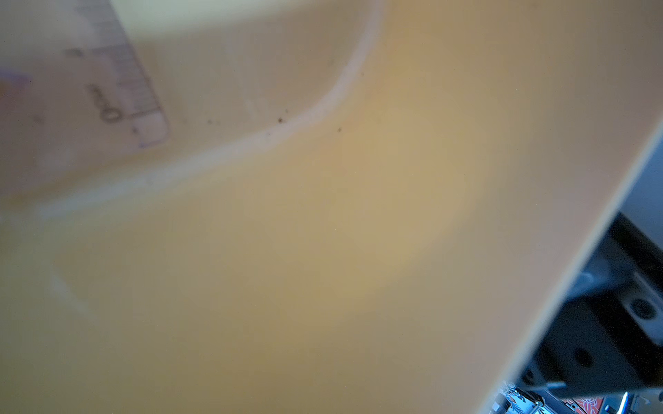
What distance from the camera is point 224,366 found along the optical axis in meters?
0.057

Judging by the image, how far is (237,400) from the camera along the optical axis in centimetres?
5.6

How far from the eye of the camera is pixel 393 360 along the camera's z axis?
0.203 feet

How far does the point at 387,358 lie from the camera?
0.062 m

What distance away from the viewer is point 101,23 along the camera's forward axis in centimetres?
4.4

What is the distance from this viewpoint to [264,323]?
6.1 cm

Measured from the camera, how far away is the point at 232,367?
0.057 meters

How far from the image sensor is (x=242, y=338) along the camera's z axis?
0.194 feet

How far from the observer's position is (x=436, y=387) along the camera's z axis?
6.0 centimetres
